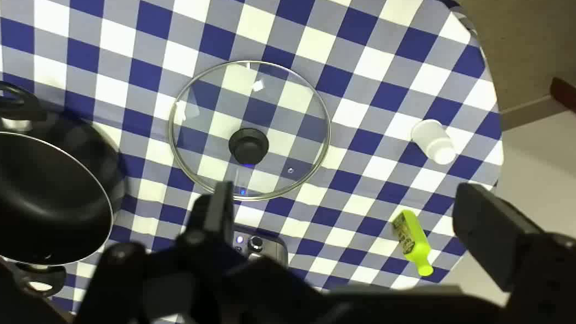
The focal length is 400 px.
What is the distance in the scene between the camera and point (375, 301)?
95mm

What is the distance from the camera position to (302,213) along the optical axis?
71.0cm

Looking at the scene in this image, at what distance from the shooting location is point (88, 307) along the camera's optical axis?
87 millimetres

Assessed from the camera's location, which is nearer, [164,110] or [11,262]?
[164,110]

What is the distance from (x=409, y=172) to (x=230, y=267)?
60.6 cm

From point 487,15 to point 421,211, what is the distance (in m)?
0.816

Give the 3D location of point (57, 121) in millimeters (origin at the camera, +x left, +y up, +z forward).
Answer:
(321, 57, 545)

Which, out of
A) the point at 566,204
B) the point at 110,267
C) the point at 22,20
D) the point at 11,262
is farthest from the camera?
the point at 566,204

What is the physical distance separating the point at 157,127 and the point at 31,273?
338 mm

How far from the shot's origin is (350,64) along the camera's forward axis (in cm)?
56.2

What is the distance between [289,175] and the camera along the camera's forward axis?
26.16 inches

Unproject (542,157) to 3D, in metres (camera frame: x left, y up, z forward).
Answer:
(-0.729, 0.013, 1.200)

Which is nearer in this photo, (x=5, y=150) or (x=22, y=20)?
(x=22, y=20)

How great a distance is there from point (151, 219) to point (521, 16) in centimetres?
120.3

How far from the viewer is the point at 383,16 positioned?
525mm

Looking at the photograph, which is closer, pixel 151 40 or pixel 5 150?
pixel 151 40

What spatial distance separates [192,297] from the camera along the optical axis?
11.5 cm

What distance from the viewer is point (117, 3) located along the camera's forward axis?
19.89 inches

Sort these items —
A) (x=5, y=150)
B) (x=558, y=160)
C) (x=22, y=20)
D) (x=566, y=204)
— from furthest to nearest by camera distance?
(x=558, y=160) > (x=566, y=204) > (x=5, y=150) > (x=22, y=20)

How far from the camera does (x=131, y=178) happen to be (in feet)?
2.161

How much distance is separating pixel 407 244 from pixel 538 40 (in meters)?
0.985

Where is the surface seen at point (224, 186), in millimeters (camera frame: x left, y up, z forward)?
(24, -9, 150)

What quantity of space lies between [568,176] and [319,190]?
81.1cm
